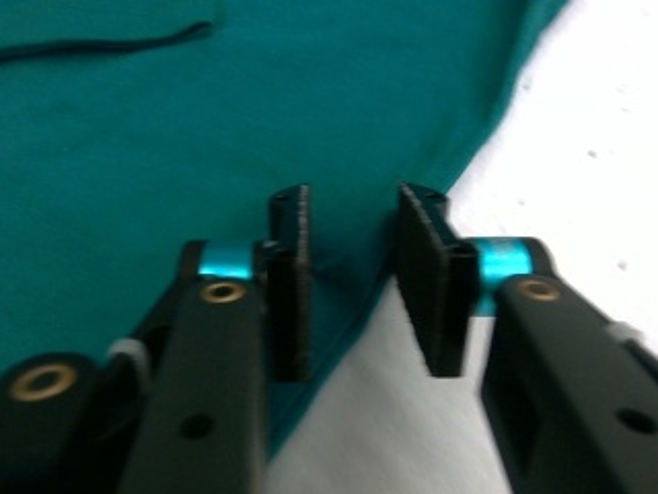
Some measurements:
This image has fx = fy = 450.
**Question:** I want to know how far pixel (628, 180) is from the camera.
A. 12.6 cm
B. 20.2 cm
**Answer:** A

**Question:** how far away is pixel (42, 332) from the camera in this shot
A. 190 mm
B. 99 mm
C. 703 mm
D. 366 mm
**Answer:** B

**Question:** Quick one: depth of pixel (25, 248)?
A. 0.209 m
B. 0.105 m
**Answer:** B

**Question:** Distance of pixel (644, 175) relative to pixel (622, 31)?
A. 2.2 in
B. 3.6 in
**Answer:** A

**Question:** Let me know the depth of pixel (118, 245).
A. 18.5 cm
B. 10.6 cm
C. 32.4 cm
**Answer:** B

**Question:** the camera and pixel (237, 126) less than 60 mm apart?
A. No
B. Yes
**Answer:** A

